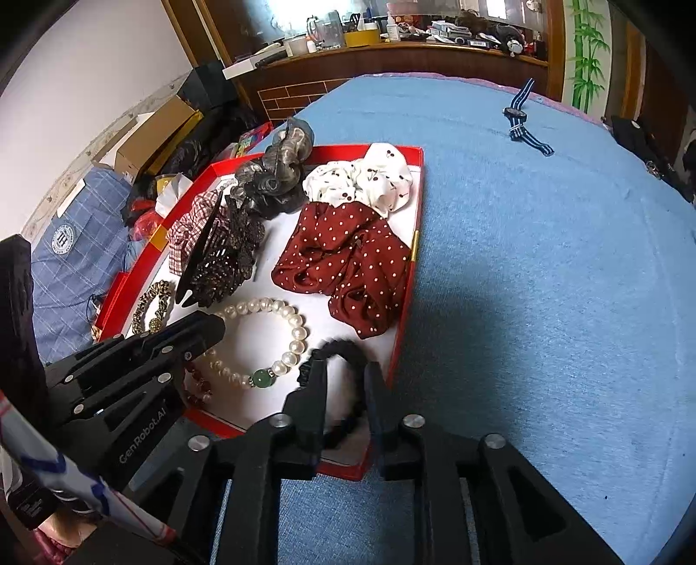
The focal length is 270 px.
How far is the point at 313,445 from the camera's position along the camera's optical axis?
70 millimetres

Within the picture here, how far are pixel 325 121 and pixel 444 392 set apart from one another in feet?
1.37

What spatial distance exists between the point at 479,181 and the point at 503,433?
0.23 metres

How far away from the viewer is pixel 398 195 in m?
0.20

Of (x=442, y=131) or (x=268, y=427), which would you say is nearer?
(x=268, y=427)

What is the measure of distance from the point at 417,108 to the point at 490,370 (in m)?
0.41

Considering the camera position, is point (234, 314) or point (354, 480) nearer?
point (354, 480)

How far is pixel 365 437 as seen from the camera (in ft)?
0.43

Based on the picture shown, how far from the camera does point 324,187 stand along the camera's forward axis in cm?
19.0

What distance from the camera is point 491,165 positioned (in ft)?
0.76

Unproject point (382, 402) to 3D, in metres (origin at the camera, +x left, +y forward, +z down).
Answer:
(-0.014, 0.092, 0.037)

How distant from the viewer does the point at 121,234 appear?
0.81 m

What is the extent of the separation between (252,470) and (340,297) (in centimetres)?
11.1

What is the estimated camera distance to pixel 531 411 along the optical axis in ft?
0.39

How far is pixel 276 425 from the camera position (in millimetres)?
73

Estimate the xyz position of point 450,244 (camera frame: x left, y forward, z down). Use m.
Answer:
(-0.083, 0.191, -0.043)

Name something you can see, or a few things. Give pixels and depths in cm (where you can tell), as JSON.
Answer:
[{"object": "black hair tie", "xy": [342, 350]}, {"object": "dark red polka-dot scrunchie", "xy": [344, 265], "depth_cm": 16.2}]
